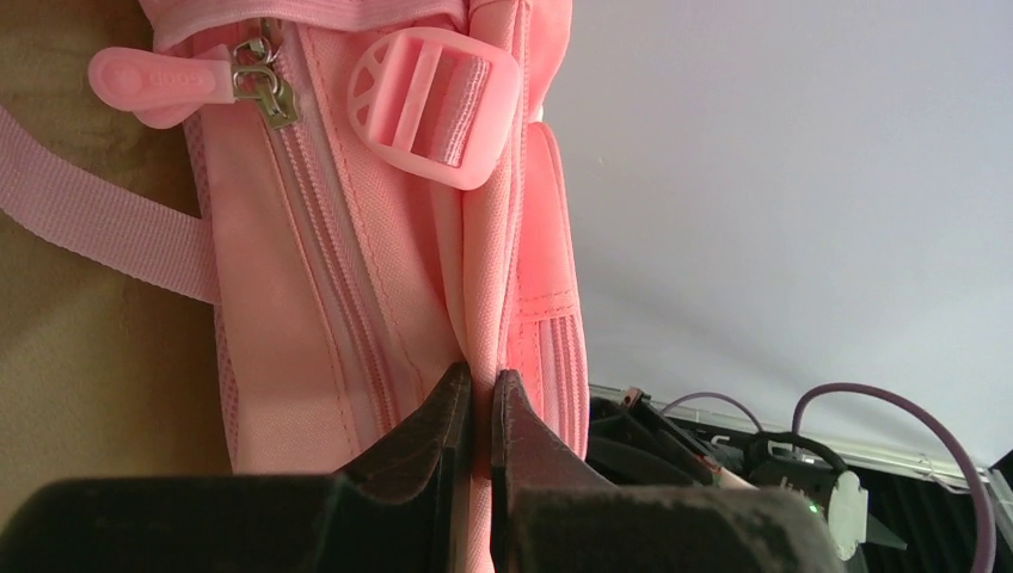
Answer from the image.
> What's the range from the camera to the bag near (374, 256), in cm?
13.5
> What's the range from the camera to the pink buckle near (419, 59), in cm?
12.4
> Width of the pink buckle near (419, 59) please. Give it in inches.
1.6
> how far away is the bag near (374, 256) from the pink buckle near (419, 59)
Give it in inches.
2.0
